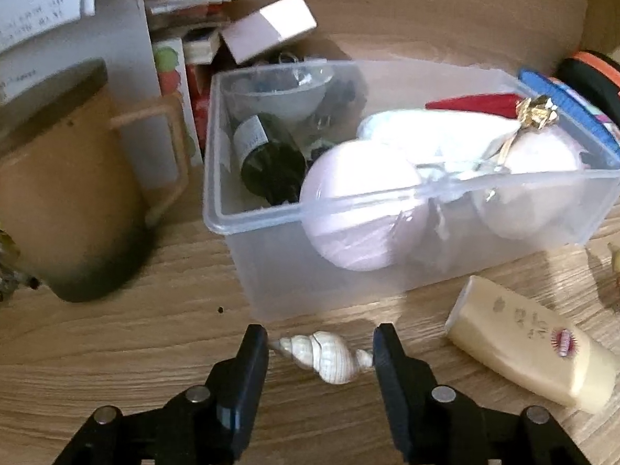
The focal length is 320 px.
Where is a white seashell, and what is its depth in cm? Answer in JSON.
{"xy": [323, 352], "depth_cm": 12.0}
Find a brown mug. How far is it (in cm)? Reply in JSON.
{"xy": [76, 162], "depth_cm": 10.4}
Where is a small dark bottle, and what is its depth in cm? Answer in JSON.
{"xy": [271, 160], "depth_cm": 18.7}
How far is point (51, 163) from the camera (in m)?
0.093
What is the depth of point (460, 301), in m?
0.140
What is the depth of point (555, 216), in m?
0.157
